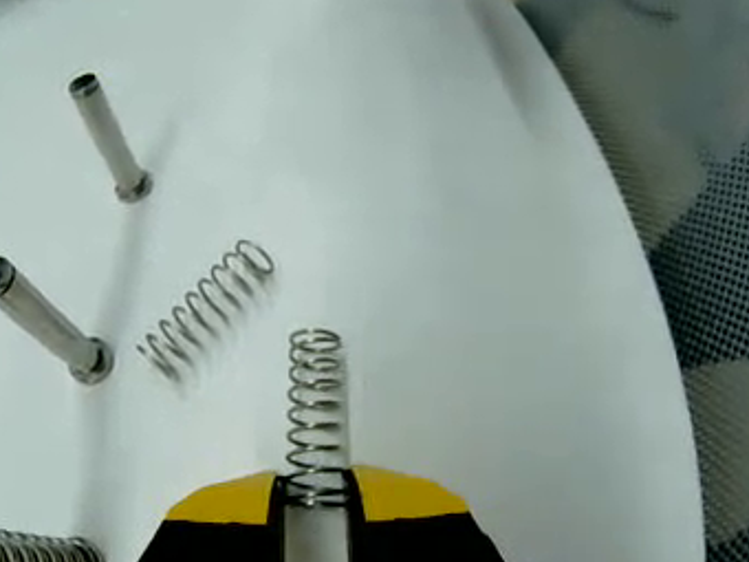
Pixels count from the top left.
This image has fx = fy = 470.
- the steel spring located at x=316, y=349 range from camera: 15 centimeters
